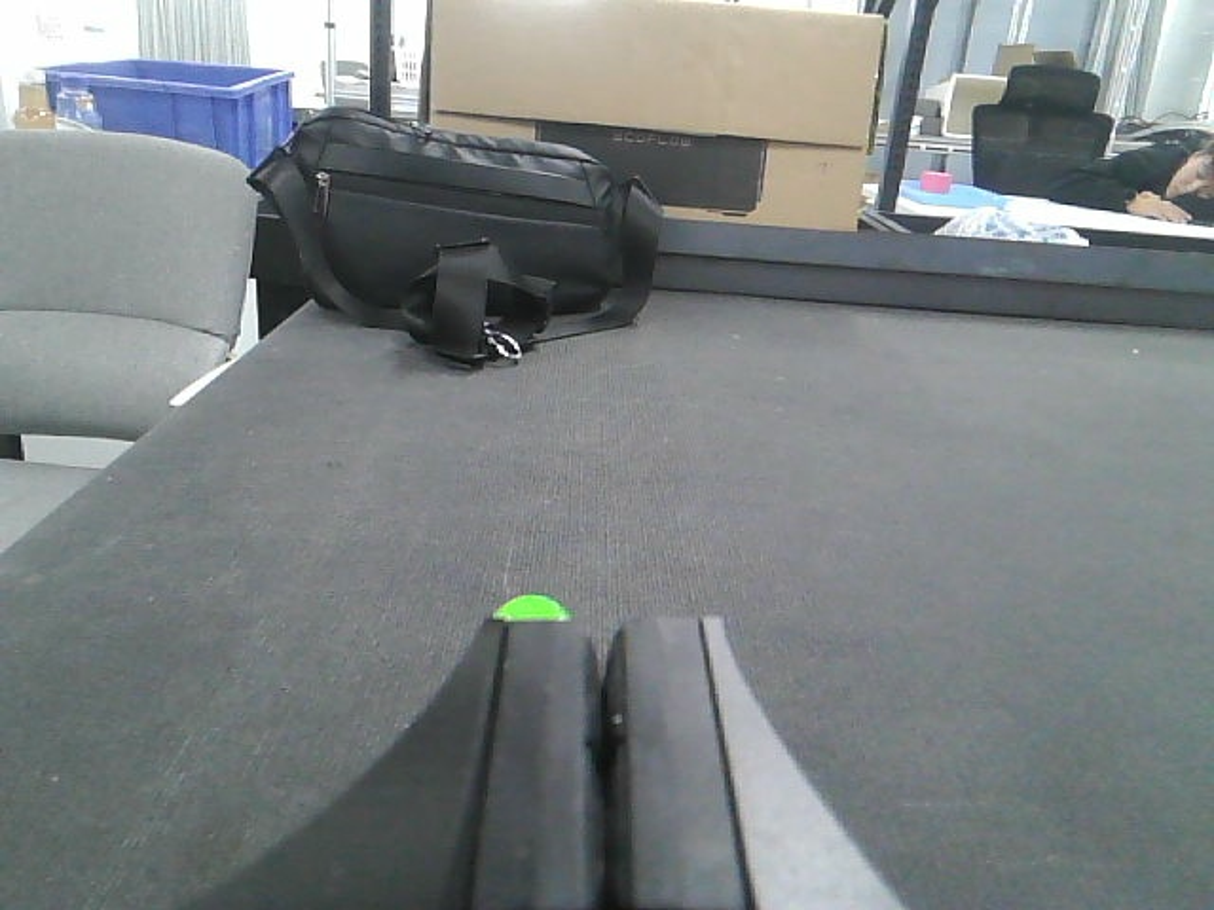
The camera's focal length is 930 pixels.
> closer one? the blue bin at (230,109) / the cardboard box at (735,105)
the cardboard box
> Does the black bag at (503,228) stretch wider than 70 centimetres?
no
> Determine the distance from the blue bin at (230,109) to the black bag at (503,228). A rough figure will do. Write numbers in words.
eighty-eight centimetres
